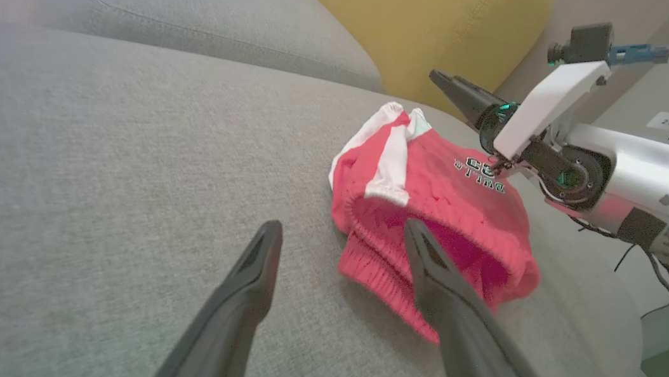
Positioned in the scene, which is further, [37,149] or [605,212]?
[605,212]

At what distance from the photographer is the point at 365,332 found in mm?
159

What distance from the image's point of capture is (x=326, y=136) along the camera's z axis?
0.298m

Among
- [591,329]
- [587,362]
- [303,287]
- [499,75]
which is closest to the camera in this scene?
[303,287]

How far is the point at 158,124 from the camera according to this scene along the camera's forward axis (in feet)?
0.625

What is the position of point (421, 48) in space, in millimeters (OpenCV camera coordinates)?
(185, -295, 664)

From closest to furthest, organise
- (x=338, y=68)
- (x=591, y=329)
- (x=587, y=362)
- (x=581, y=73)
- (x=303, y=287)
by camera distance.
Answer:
(x=303, y=287) < (x=581, y=73) < (x=587, y=362) < (x=591, y=329) < (x=338, y=68)

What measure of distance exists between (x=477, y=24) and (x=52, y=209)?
76.1 cm

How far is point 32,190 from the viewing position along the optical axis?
0.125 metres

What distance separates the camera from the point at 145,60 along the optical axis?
24.1cm

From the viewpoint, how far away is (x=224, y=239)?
0.154m

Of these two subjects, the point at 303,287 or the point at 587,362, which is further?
the point at 587,362

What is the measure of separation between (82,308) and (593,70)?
313 millimetres

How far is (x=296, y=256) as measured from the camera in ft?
0.559

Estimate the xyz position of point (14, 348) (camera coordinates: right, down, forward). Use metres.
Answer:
(-0.098, 0.049, 0.089)

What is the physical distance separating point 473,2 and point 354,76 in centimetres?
27.3

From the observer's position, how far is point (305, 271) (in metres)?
0.166

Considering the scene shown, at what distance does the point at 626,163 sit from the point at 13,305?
0.348m

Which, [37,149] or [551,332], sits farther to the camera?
[551,332]

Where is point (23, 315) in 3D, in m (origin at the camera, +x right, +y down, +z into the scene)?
(-0.101, 0.041, 0.096)

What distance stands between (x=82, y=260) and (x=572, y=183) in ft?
1.019

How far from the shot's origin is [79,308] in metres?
0.105

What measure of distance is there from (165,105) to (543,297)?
1.293 ft
